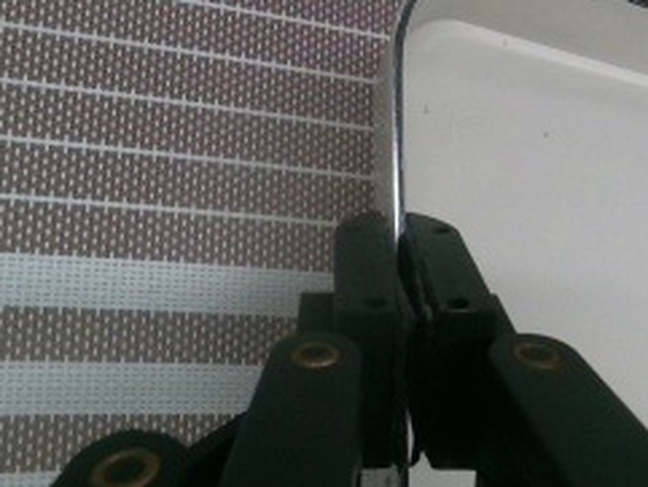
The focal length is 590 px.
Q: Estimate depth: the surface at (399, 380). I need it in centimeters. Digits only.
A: 8.3
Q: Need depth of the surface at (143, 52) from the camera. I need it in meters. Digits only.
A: 0.137
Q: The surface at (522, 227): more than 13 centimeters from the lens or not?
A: yes
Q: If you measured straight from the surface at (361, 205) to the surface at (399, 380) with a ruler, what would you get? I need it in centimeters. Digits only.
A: 7.2
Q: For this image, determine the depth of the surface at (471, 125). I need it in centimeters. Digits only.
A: 16.2
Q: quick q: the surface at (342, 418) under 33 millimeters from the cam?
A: no
